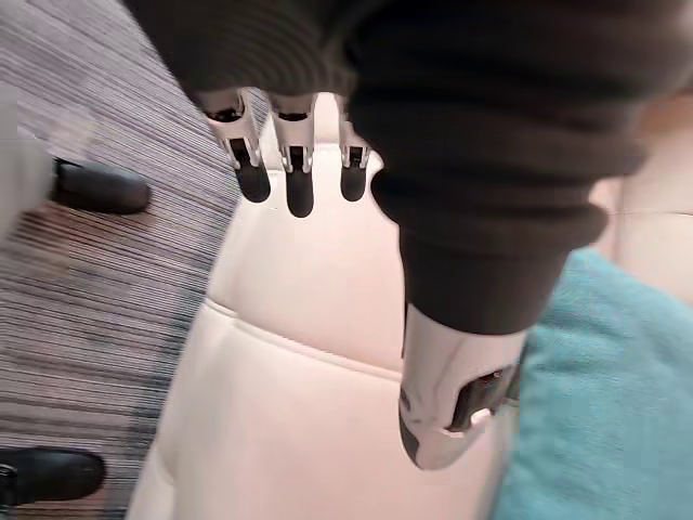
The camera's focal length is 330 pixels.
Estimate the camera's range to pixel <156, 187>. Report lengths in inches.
It's about 20.8 inches away.
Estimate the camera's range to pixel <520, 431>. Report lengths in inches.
It's about 12.2 inches away.
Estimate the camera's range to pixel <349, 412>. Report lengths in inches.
It's about 9.6 inches away.
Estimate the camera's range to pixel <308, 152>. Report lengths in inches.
It's about 5.9 inches away.
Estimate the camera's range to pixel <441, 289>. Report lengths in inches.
It's about 2.7 inches away.
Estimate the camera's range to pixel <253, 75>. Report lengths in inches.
It's about 2.9 inches away.
